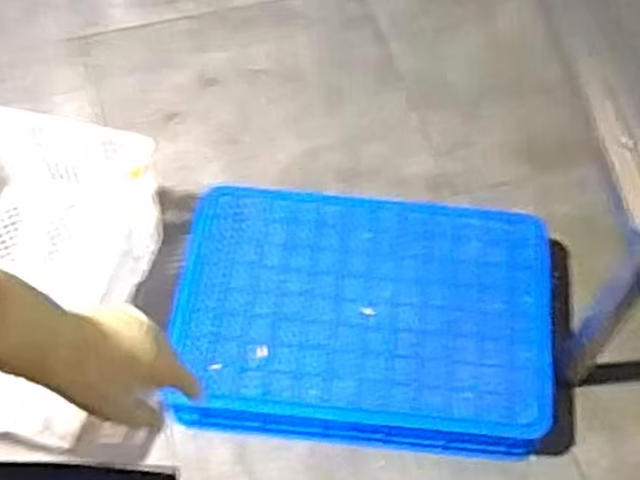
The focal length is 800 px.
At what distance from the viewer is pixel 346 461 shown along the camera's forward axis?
1182 mm

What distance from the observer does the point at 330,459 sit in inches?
46.71

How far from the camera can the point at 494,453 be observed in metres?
1.17

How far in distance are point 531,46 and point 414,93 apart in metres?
0.26

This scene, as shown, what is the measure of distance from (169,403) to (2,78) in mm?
817

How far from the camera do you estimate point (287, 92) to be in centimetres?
158.2

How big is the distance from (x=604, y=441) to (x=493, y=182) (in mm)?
527

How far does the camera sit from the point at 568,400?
123.1cm

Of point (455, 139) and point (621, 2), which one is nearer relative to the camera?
point (621, 2)

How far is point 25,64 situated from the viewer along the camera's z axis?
165.4 centimetres

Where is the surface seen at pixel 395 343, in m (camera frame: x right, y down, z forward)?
(0.115, 0.158, 1.194)

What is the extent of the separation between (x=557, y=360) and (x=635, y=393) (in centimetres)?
13.9

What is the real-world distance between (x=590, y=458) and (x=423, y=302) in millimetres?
352

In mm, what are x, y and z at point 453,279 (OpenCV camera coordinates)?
(213, 64, 1269)

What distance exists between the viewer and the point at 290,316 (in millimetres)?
1224

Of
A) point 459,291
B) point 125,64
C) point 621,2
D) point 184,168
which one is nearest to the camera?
point 621,2

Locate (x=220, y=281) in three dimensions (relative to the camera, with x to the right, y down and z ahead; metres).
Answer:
(-0.156, 0.068, 1.265)

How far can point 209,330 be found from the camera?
4.005 feet

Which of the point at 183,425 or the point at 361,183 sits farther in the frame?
the point at 361,183

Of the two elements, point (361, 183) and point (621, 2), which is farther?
point (361, 183)

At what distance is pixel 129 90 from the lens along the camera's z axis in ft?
5.26

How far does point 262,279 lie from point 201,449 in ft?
0.91

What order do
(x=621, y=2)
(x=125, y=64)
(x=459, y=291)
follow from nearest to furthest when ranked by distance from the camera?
(x=621, y=2) < (x=459, y=291) < (x=125, y=64)
